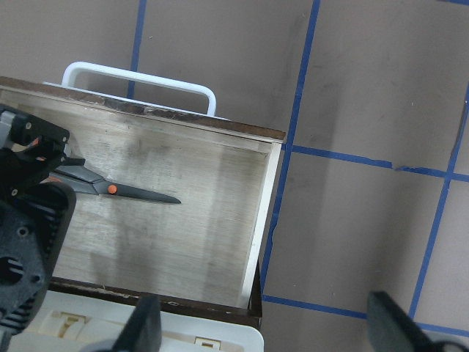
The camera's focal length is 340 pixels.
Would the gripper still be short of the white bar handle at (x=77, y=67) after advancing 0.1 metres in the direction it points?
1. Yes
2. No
1
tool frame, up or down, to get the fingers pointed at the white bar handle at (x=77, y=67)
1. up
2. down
1
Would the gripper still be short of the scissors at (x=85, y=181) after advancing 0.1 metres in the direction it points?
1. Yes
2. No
1
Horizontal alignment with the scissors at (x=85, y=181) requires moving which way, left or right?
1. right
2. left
2
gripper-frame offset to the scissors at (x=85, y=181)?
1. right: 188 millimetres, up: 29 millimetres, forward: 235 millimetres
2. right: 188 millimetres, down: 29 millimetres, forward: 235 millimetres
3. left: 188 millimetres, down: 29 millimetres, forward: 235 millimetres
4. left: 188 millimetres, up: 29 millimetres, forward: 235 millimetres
4
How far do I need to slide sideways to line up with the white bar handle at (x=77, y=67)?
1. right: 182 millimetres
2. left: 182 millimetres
2
